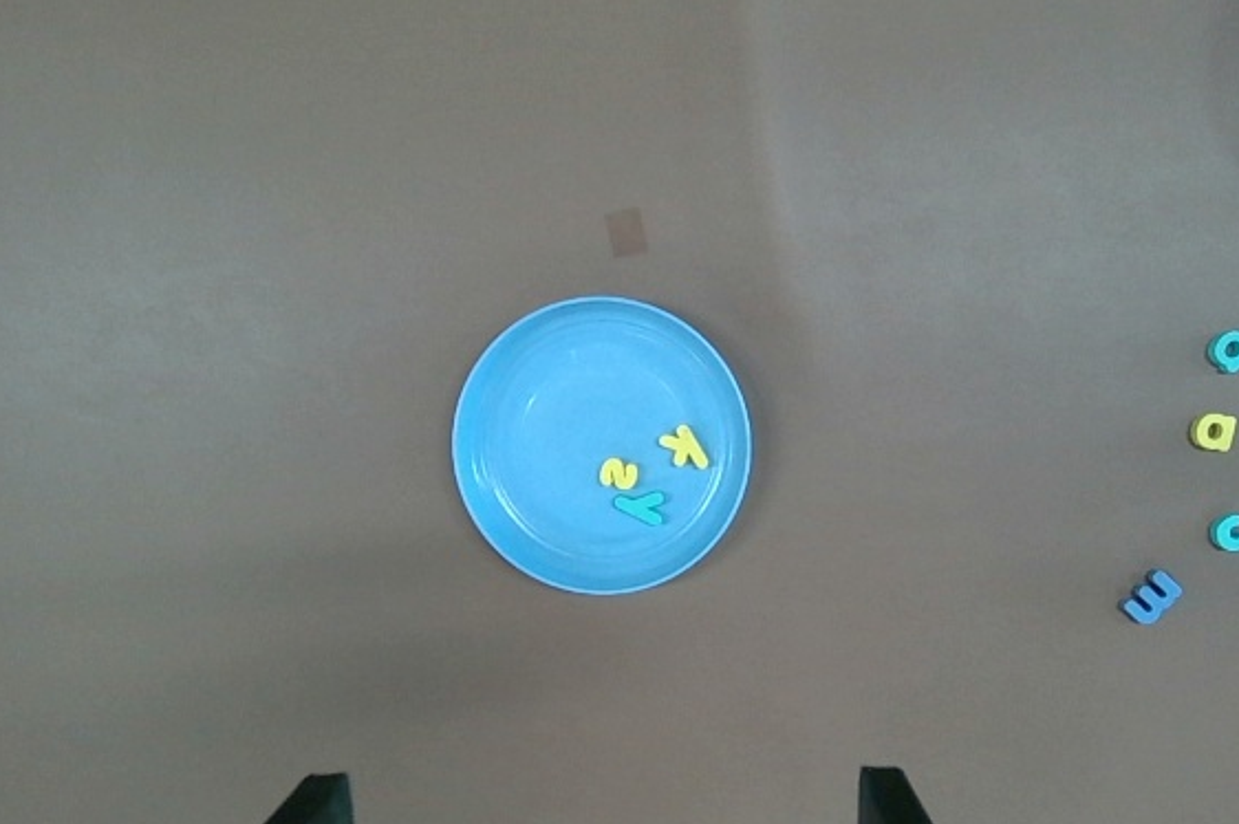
Question: Can the hand, opened 4.9 inches, get around the blue plate at (585, 382)?
Answer: Nope.

Question: In this picture, how far from the camera is the blue plate at (585, 382)?
Answer: ~22.7 inches.

